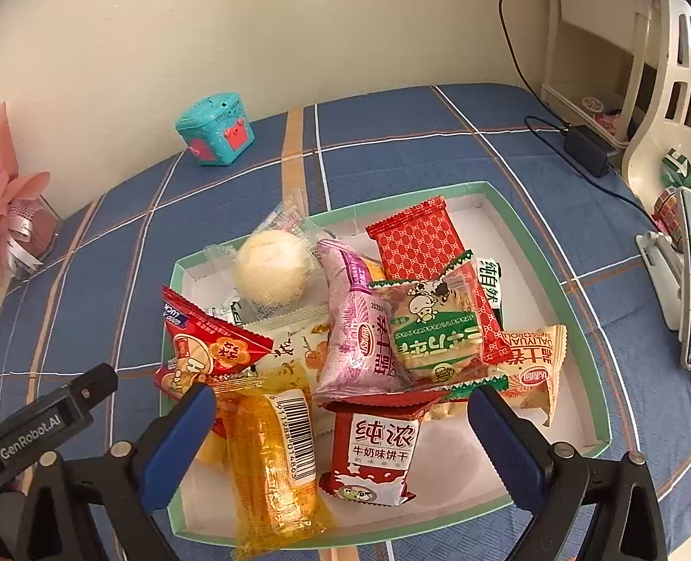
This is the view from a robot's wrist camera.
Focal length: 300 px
depth of pixel 374,327

approx. 6.7 inches

Can you tell how far the snacks seen at 369,338 is from the camera?

approx. 6.5 inches

Can you see whether pixel 483,167 or the green-rimmed box seen at 579,351 is farther from the camera?

pixel 483,167

Looking at this photo, what's the depth of pixel 229,520?

approx. 6.0 inches

In the actual world, the snacks seen at 369,338 is how far from pixel 483,167?

approx. 9.5 inches

Does pixel 349,543 fall at a range of less than 8 inches from the camera? Answer yes or no.

yes

Estimate the real-world distance between pixel 229,520 and the green-rimmed box seen at 579,351.

approx. 10.6 inches

